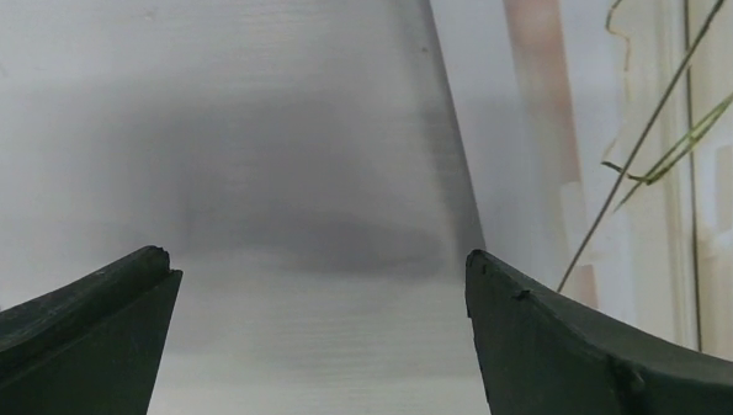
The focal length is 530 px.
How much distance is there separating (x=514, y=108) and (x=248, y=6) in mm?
73

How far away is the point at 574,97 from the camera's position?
0.456 feet

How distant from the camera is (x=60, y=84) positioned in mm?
139

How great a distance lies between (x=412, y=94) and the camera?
0.139 meters

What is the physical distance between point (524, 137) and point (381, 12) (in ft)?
0.163

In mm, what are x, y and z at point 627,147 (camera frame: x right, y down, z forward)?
(69, -16, 144)

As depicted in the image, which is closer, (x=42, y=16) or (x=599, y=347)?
(x=599, y=347)

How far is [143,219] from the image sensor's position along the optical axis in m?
0.157

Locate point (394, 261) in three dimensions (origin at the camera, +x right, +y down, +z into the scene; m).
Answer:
(0.008, 0.016, 0.161)

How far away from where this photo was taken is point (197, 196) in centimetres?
15.3

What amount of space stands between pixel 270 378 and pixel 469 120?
110mm

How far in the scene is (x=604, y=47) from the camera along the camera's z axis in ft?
0.438

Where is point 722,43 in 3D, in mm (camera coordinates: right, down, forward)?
(86, -40, 133)

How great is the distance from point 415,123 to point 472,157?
0.060 ft

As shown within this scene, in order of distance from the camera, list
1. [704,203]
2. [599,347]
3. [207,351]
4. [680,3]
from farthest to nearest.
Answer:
[207,351]
[704,203]
[680,3]
[599,347]

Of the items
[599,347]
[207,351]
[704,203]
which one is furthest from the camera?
[207,351]

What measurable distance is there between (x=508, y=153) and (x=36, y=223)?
5.58 inches

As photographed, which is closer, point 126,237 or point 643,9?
point 643,9

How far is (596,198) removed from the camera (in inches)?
5.94

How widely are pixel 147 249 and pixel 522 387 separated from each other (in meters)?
0.095

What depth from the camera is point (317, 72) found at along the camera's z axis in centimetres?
13.7

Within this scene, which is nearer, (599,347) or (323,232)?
(599,347)

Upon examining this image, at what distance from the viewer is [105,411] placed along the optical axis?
103 mm
